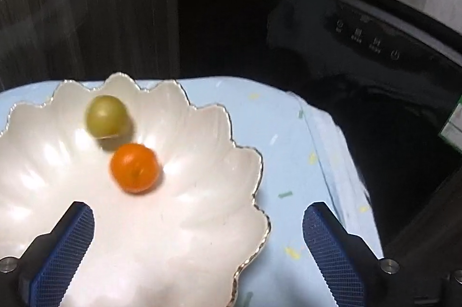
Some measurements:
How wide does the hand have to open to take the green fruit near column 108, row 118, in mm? 43
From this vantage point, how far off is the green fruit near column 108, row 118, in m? 0.271
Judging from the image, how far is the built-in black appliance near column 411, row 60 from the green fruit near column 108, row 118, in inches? 13.4
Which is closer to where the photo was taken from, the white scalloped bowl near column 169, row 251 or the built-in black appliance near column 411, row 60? white scalloped bowl
